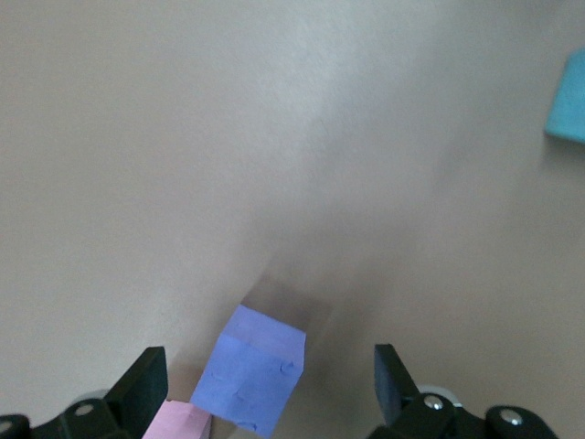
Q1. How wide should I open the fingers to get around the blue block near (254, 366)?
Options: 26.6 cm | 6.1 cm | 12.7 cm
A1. 6.1 cm

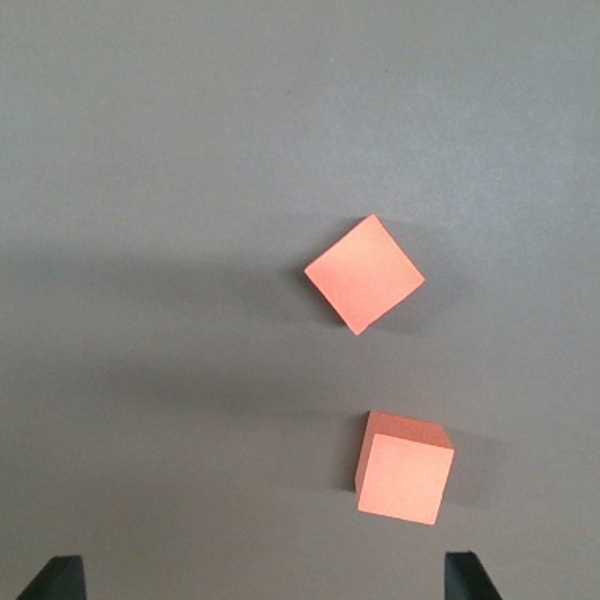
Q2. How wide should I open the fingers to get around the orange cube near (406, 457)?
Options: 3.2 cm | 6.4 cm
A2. 6.4 cm

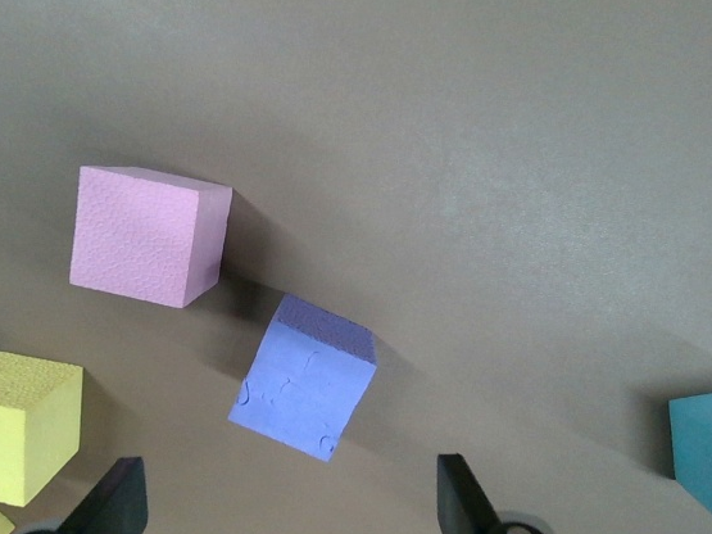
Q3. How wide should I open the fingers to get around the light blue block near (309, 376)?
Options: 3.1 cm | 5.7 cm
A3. 5.7 cm

